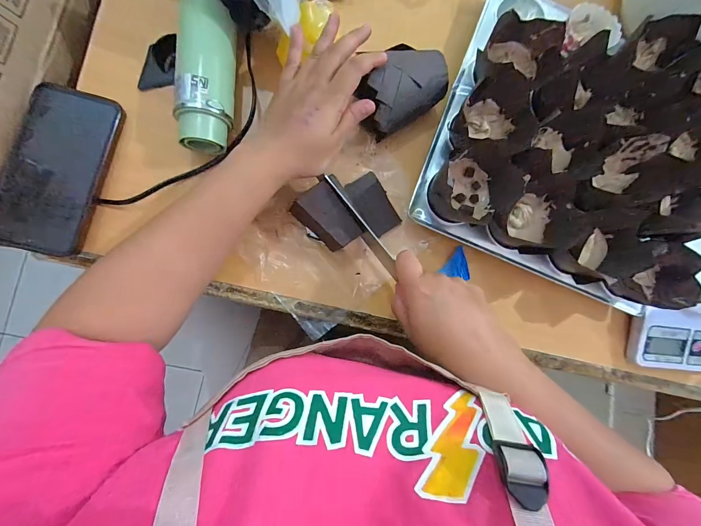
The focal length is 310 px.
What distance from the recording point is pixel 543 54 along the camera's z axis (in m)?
0.332

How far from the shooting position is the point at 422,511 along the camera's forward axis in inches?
6.70

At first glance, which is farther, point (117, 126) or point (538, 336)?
point (538, 336)

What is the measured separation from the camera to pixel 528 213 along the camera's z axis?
328 millimetres

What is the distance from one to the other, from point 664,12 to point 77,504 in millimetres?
648

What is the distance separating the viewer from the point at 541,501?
6.53 inches

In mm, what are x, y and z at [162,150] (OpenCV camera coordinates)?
(-204, -122, 339)

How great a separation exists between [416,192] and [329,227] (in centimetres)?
10.7

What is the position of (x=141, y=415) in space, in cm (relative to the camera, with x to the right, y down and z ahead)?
(-14.4, 10.5, 21.5)

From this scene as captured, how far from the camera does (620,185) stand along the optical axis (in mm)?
348

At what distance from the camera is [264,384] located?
21.9cm

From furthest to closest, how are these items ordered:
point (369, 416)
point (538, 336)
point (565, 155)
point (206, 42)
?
1. point (538, 336)
2. point (565, 155)
3. point (206, 42)
4. point (369, 416)

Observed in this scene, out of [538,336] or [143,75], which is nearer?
[143,75]

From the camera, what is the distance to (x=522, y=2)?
371 mm

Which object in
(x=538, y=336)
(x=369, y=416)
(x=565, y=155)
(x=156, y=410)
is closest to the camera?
(x=369, y=416)

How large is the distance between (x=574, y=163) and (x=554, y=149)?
0.085 ft

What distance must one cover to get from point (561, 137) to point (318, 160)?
10.71 inches

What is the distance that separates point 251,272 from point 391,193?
0.593ft

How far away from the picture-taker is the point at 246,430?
0.190 m

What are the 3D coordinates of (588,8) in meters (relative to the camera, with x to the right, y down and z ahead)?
(0.273, -0.292, 0.358)

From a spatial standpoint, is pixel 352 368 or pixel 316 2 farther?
pixel 316 2

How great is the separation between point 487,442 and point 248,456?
147 millimetres

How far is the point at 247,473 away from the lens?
0.167 metres
